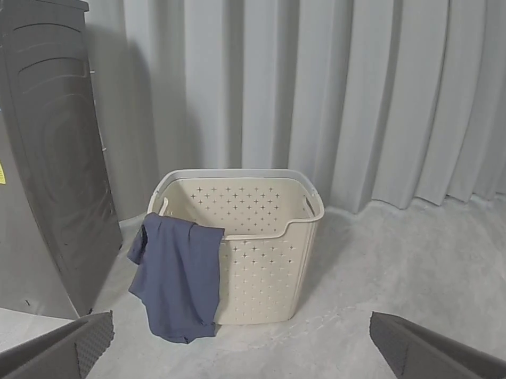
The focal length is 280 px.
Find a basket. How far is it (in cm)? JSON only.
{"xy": [267, 212], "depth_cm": 81.2}
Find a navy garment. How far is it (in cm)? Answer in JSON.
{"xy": [175, 255], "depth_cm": 54.0}
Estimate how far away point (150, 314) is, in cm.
60.8
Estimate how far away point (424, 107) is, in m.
0.979
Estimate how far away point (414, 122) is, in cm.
102.0
